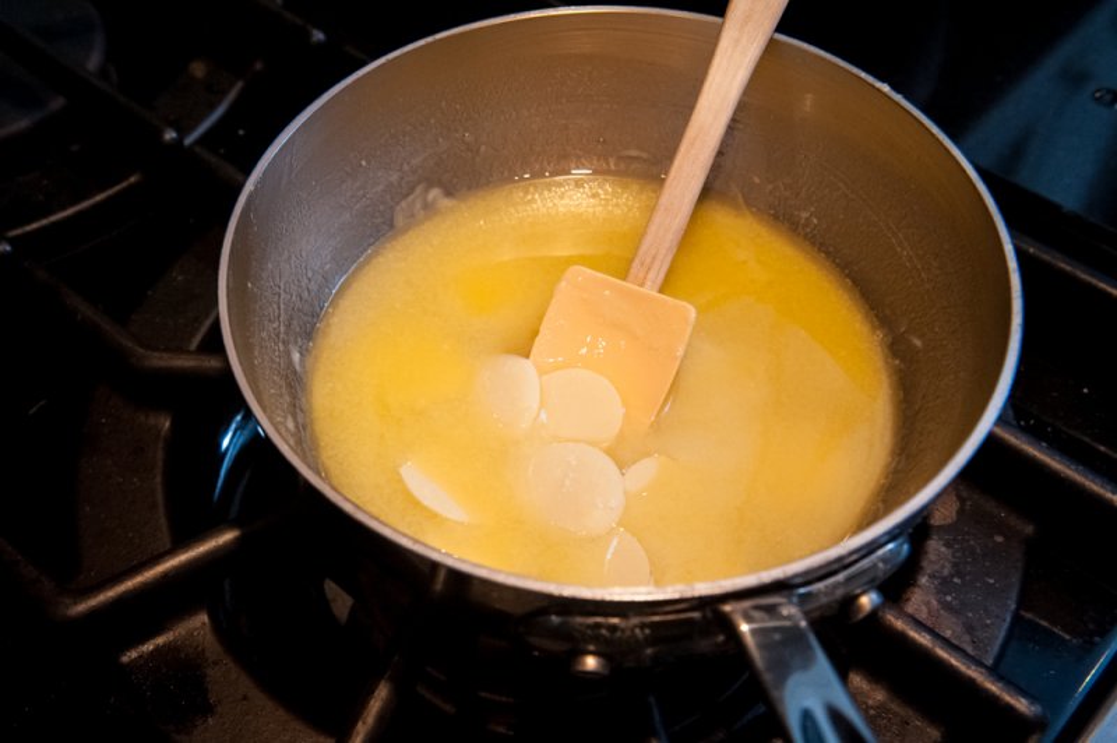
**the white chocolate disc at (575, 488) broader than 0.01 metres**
Yes

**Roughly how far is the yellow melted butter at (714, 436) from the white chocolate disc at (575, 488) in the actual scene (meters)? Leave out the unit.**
0.046

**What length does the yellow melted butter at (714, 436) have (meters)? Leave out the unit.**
0.169

